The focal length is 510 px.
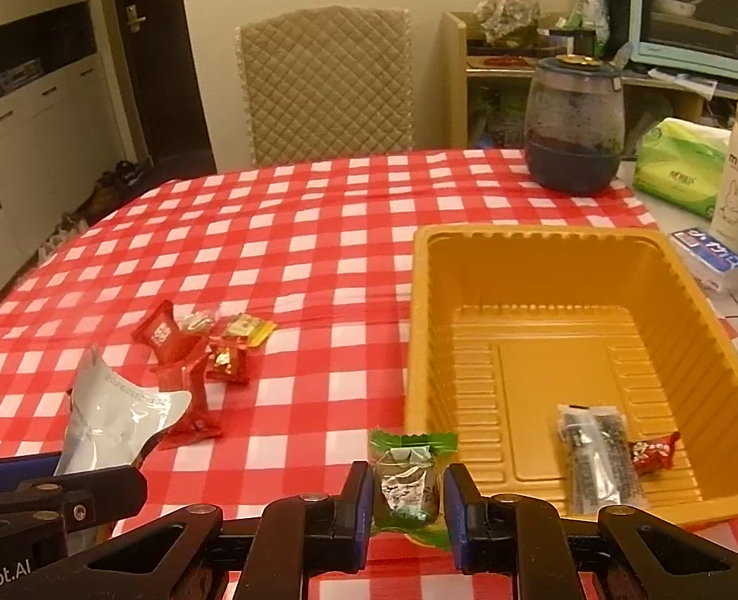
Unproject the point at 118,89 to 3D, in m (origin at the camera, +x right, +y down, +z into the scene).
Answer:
(-1.580, -1.346, 2.776)

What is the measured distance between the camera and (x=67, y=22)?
7.684 feet

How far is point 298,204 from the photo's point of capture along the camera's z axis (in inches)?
24.20

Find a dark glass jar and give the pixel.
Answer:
[575,124]

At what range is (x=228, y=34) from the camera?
1329mm

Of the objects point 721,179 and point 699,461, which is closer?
point 699,461

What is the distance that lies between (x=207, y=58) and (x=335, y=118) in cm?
49.9

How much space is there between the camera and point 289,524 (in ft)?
0.271

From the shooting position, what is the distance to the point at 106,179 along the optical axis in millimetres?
2725

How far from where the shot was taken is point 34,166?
2.139 meters

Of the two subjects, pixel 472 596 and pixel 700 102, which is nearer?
pixel 472 596

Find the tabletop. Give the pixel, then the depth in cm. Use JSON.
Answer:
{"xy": [307, 221], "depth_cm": 58.6}

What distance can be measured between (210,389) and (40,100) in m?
2.610

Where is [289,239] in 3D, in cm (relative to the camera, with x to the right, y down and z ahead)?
(-8.7, -6.6, 55.8)

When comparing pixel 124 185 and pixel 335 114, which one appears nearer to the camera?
pixel 335 114

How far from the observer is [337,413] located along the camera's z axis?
35.2 centimetres

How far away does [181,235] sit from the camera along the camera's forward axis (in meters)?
0.601

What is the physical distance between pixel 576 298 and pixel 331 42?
100.9 centimetres

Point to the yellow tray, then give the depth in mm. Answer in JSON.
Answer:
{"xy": [430, 317], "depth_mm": 333}

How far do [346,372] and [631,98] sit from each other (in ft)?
3.770
